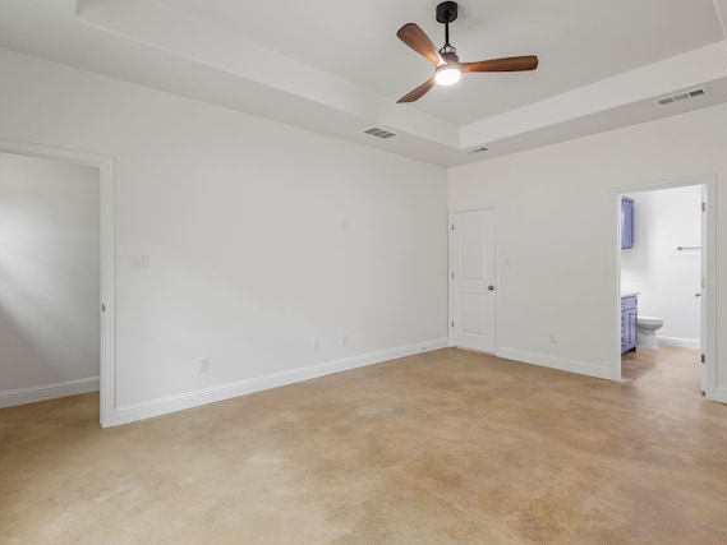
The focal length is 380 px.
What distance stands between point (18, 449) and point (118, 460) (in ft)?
2.58

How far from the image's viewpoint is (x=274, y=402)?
3657mm

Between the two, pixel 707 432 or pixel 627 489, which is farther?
pixel 707 432

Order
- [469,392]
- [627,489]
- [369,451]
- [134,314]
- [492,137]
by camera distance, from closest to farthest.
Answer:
[627,489], [369,451], [134,314], [469,392], [492,137]

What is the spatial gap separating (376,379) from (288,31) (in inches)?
136

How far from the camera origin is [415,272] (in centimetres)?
558

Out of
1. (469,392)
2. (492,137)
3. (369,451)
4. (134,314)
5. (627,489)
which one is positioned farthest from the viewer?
(492,137)

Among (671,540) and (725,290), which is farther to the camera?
(725,290)

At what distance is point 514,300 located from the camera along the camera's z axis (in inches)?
207

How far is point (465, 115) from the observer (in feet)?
15.2

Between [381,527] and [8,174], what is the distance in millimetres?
4297

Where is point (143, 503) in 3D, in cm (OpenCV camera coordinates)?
(-120, 127, 212)

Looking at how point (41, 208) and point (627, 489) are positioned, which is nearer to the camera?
point (627, 489)

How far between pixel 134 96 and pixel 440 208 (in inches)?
162

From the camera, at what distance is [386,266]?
5213mm

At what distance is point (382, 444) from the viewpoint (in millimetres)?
2794

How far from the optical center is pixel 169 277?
11.2ft

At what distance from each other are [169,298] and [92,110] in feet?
5.30

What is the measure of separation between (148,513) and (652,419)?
12.2 feet

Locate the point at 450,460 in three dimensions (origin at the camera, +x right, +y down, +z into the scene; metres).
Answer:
(0.58, 1.25, 2.57)

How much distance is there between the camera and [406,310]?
5.47m

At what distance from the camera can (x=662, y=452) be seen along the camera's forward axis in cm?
264

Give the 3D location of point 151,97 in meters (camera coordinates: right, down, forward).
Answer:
(-1.83, -1.51, 3.33)
